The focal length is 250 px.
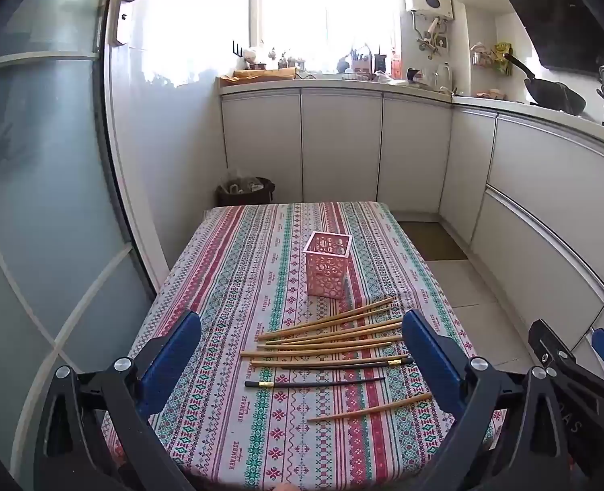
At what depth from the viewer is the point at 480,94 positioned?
3.456ft

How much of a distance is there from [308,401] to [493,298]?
38.18 inches

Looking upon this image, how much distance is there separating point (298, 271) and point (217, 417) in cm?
34.5

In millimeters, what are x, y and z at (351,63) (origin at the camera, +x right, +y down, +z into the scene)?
(340, -1255, 1353)

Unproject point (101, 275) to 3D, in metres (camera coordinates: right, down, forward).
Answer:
(-0.340, 0.052, 0.318)

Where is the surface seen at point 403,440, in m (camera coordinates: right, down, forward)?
(0.128, 0.246, 0.220)

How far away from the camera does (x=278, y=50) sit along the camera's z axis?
1342 mm

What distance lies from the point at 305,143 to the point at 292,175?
0.182 m

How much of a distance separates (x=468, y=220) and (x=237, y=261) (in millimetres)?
1067

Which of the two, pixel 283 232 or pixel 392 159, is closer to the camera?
pixel 283 232

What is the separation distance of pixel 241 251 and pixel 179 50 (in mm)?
752

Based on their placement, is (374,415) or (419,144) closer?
(374,415)

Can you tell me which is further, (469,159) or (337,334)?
(469,159)

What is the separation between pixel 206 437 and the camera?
230 mm

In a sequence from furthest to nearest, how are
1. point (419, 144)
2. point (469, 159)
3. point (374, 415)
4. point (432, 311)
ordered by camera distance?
point (419, 144) > point (469, 159) > point (432, 311) > point (374, 415)

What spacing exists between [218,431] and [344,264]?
1.073 feet

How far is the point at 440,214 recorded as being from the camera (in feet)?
4.272

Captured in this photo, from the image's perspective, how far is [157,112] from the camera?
1.848 ft

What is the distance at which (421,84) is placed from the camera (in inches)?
41.91

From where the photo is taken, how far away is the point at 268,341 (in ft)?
1.254

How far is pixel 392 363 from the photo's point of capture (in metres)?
0.325

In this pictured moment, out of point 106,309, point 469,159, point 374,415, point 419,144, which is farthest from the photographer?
point 419,144

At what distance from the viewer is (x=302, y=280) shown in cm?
51.5
